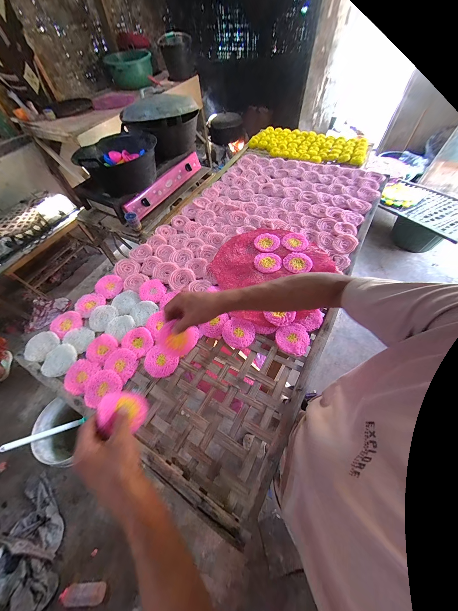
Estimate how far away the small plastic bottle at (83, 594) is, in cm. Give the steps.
Endpoints: (58, 597), (106, 593)
True size ≈ 21.5 cm
Apparent size = √((106 - 58)² + (597 - 593)²) = 48 px
Focal length ≈ 200 px
Depth = focal length × true size / apparent size = 200 × 21.5 / 48 = 89.6 cm
